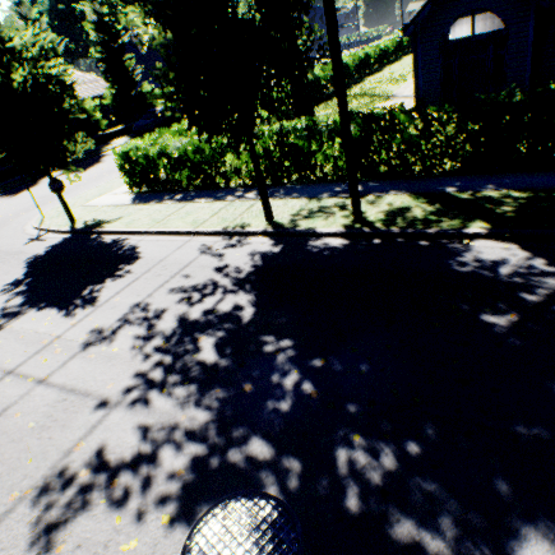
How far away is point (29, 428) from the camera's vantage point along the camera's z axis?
579 centimetres

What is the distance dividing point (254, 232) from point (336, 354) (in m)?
5.08

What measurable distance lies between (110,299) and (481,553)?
25.7 ft

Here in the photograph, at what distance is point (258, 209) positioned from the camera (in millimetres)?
11344

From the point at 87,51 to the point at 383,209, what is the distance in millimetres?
88201

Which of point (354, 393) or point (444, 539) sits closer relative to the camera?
point (444, 539)

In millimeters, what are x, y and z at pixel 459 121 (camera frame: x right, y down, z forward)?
(4672, -3971, 10363)

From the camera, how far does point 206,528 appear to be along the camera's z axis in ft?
12.9

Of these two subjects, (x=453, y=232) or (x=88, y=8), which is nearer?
(x=453, y=232)

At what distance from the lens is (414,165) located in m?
10.5

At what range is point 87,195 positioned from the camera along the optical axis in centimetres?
1775

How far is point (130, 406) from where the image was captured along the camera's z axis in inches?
225

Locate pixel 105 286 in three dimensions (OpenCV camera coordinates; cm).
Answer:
(-392, 21, 942)

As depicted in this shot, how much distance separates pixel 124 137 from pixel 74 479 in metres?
34.3

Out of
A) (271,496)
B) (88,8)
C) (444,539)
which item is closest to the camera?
(444,539)

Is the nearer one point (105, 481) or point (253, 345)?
point (105, 481)

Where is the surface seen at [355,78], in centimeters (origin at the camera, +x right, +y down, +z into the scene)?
(692, -1758, 3618)

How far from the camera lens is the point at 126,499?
174 inches

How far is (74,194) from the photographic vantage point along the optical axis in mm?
19135

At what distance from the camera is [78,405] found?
236 inches

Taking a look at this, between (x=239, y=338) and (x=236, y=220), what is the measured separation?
5.19 metres

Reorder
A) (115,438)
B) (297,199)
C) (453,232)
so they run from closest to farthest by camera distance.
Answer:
(115,438), (453,232), (297,199)

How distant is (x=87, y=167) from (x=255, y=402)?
24.2 meters
